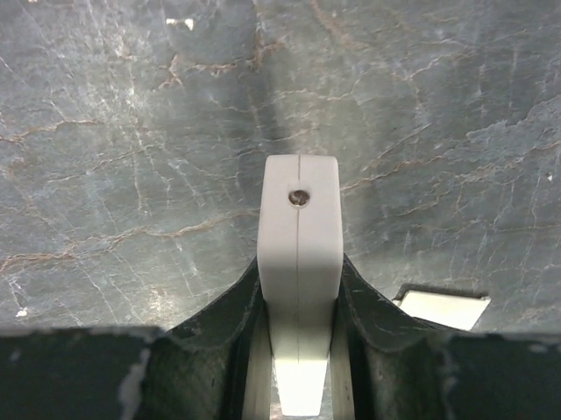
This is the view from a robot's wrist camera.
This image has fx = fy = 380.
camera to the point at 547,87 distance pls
I'd estimate 16.1 centimeters.
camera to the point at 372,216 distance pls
I'd estimate 18.3 centimeters.
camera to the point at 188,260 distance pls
I'd estimate 18.1 centimeters.
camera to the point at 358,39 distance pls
I'd estimate 14.1 centimeters.
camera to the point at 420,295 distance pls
I'd estimate 21.5 centimeters.
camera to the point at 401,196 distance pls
I'd estimate 18.0 centimeters.
